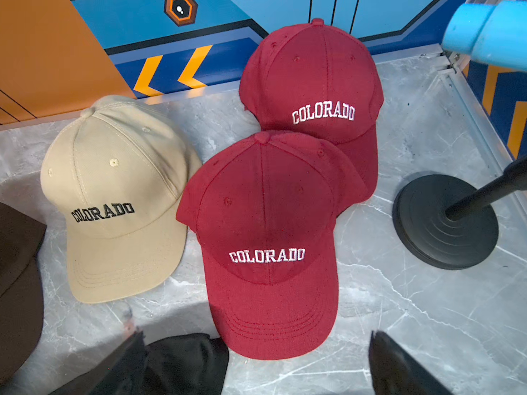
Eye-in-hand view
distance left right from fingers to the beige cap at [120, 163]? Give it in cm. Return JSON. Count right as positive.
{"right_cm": -16.3}
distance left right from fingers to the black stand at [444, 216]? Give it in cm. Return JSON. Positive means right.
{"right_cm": 22.5}
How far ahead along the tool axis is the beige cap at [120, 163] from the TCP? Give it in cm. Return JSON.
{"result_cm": 21.2}
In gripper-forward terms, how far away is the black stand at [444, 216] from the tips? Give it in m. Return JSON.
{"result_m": 0.196}
